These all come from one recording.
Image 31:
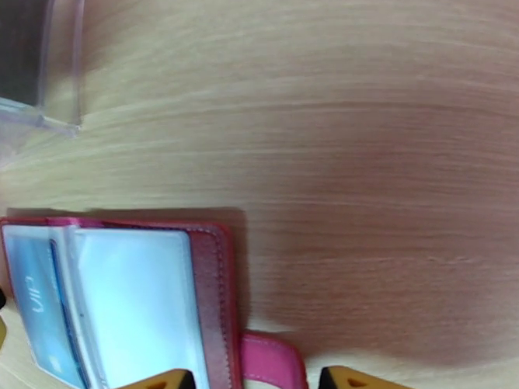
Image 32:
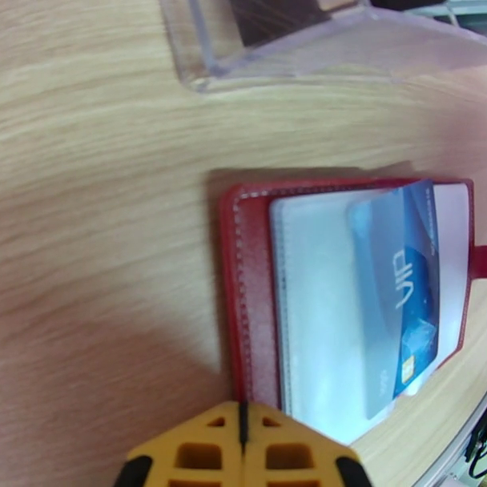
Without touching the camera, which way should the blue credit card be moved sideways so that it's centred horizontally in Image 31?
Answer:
right
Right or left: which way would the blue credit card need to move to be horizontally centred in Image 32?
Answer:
left
